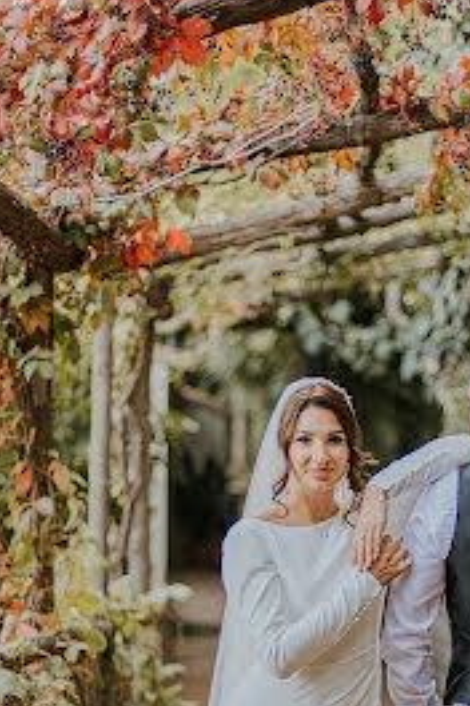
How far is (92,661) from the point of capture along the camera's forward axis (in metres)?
7.40

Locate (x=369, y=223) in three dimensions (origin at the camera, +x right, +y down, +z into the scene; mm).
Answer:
(707, -677, 10935)

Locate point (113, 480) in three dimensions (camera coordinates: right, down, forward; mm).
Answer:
(-655, 683, 11198)

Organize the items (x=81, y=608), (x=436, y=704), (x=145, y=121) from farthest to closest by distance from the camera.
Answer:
(x=81, y=608), (x=145, y=121), (x=436, y=704)

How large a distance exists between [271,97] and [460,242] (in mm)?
4538

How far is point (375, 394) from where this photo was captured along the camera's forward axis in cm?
1569

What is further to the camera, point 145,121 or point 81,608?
point 81,608

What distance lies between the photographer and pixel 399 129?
7090 millimetres

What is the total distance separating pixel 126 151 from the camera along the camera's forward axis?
654cm

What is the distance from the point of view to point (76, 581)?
9.03 metres

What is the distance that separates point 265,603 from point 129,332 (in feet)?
19.3

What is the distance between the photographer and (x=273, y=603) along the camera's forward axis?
4985 millimetres

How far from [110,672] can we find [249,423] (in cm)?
1195

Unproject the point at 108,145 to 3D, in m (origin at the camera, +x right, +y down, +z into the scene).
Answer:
(-0.37, -0.61, 6.23)

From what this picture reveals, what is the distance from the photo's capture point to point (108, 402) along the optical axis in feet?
31.7

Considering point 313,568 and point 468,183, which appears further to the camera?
point 468,183

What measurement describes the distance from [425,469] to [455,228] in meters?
6.30

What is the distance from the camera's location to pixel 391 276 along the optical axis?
1336 cm

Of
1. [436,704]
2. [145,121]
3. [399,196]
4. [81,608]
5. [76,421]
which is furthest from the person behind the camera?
[76,421]

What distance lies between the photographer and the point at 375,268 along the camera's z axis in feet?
43.3

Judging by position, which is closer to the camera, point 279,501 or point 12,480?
point 279,501

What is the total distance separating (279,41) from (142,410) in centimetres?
381

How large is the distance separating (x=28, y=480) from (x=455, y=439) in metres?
2.37
